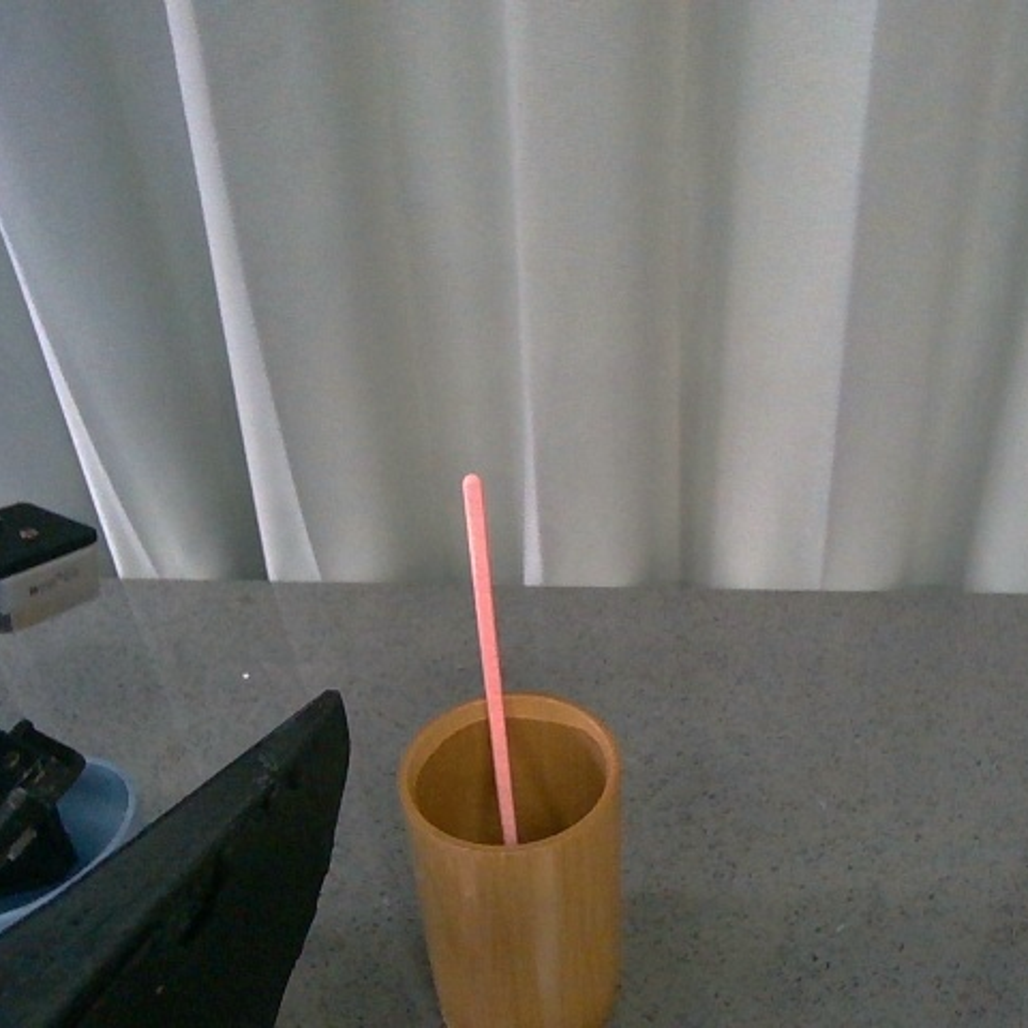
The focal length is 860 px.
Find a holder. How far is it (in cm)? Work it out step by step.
Position in the image: (512, 879)
Endpoints: (414, 860), (620, 860)
Apparent size = 620 − 414 = 206 px
Physical size ≈ 7.4 cm
Depth = focal length × physical size / apparent size = 860 × 7.4 / 206 = 30.9 cm
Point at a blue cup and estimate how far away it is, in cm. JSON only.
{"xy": [84, 817], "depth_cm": 34.3}
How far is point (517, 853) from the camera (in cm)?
27.9
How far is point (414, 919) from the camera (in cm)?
40.0
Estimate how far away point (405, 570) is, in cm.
67.1
